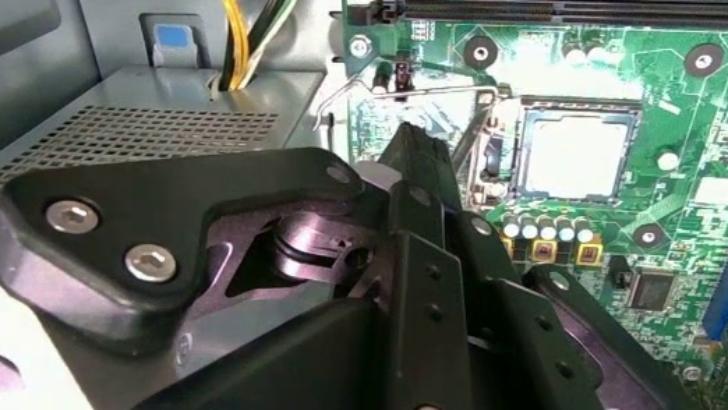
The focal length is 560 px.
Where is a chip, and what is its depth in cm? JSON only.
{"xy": [650, 290], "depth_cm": 24.0}
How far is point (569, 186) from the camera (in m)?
0.215
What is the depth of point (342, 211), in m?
0.111
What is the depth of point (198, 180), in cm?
9.0
